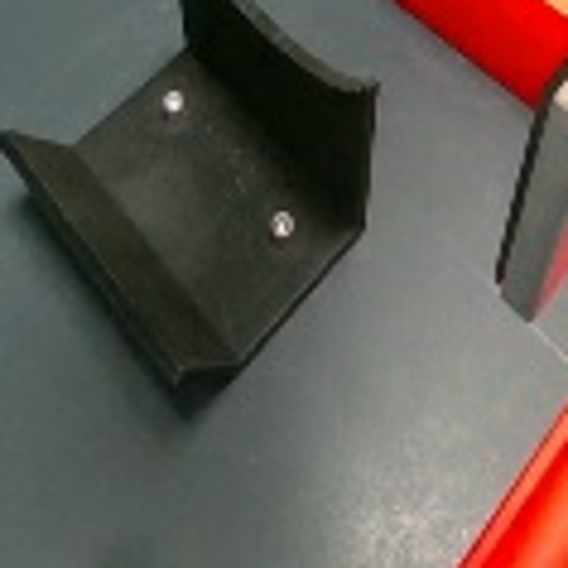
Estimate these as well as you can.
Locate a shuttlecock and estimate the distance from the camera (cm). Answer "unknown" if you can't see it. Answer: unknown
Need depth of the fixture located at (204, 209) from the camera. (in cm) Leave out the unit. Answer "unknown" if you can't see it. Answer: 33.9
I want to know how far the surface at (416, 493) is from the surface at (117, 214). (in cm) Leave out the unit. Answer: 15.5
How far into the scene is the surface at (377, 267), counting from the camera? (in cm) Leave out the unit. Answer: 33.4
